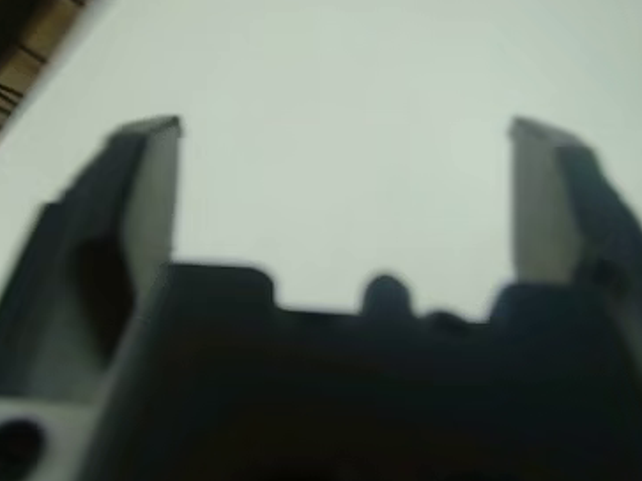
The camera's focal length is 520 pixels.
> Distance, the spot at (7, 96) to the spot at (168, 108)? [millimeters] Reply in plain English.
The real-world distance between the spot at (7, 96) and the spot at (168, 108) is approximately 2243 mm.
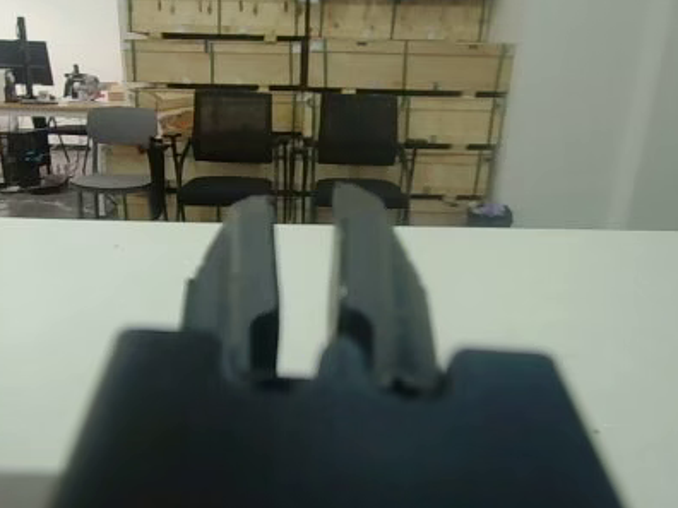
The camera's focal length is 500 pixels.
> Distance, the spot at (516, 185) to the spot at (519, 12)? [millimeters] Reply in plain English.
The real-world distance between the spot at (516, 185) and the spot at (519, 12) is approximately 851 mm.
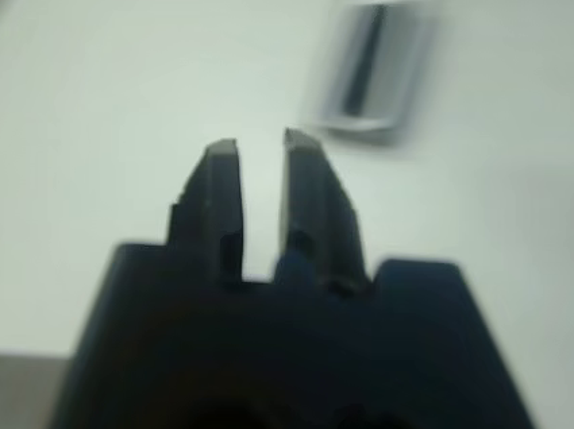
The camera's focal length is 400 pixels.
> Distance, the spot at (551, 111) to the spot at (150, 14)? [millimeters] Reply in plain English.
The real-world distance between the spot at (551, 111) and the spot at (150, 14) is approximately 352 mm.
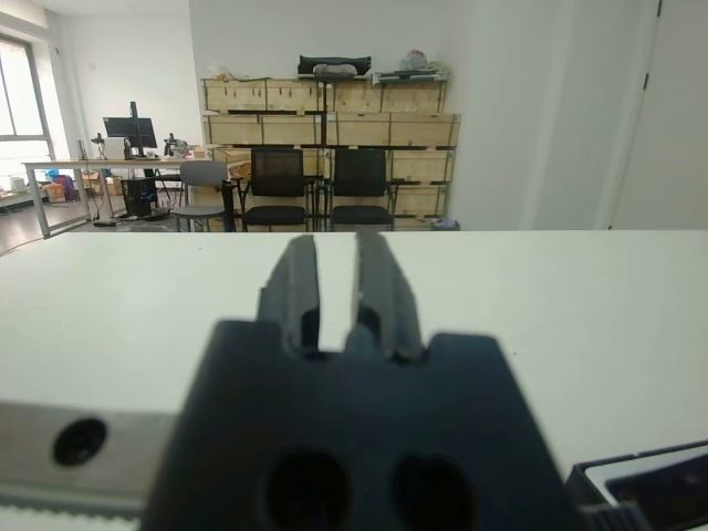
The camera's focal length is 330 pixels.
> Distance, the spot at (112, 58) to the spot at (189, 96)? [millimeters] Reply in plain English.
The real-world distance between the spot at (112, 58) and the spot at (189, 96) is approximately 929 mm.
